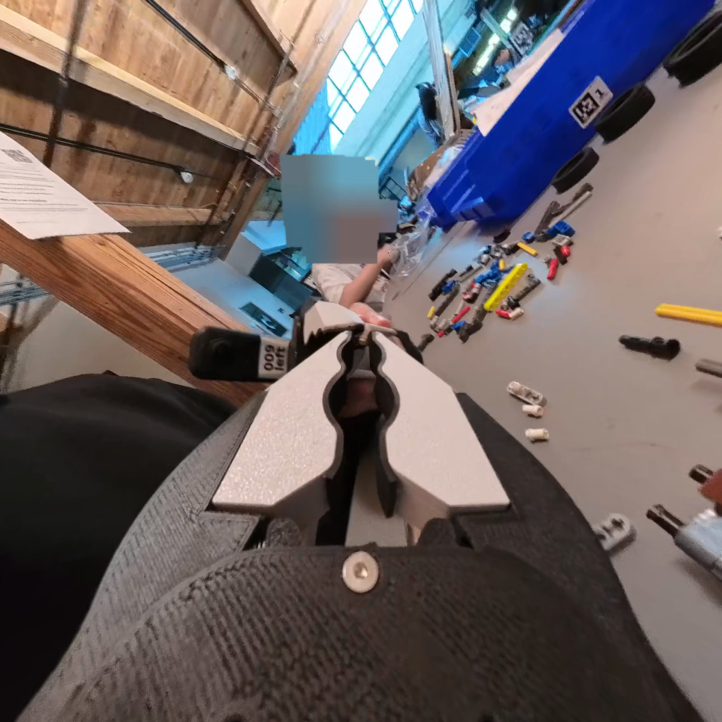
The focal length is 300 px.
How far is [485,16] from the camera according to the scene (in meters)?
4.493

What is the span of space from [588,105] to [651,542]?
0.468m

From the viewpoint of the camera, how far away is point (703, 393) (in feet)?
0.363

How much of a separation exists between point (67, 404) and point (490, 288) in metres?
0.447

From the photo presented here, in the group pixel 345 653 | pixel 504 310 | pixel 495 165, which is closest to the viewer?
pixel 345 653

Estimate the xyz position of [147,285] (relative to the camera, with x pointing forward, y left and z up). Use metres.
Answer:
(0.815, 0.573, 0.203)

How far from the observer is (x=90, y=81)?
2.185 meters

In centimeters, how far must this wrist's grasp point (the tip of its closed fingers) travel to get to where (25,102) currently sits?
359.4

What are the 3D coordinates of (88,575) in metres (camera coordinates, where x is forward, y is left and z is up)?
(0.203, 0.182, -0.144)

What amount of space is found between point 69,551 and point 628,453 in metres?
0.330

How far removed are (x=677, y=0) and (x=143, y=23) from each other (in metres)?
3.869

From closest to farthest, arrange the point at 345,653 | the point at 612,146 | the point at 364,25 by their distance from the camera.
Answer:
the point at 345,653, the point at 612,146, the point at 364,25

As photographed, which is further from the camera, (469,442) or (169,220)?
(169,220)

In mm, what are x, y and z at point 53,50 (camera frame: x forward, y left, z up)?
(1918, 1945, 1964)

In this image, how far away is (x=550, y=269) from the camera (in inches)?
9.59

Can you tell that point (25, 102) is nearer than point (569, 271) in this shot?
No

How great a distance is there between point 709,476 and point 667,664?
1.99 inches

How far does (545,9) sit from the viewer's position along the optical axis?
2681 mm

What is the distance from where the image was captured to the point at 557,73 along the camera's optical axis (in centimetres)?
33.8

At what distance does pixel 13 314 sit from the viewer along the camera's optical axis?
2.767 meters

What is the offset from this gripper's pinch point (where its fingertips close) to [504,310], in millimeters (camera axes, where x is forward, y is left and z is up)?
(117, -128, 31)

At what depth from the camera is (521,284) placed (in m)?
0.279

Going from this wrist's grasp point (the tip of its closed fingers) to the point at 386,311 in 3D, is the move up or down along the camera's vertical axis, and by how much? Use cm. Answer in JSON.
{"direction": "up", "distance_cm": 11.9}

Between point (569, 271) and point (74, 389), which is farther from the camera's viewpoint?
point (74, 389)

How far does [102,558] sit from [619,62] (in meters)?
0.672

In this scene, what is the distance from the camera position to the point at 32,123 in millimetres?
2268

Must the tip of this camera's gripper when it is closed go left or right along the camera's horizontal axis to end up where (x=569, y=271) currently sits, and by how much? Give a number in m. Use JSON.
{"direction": "right", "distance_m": 0.157}
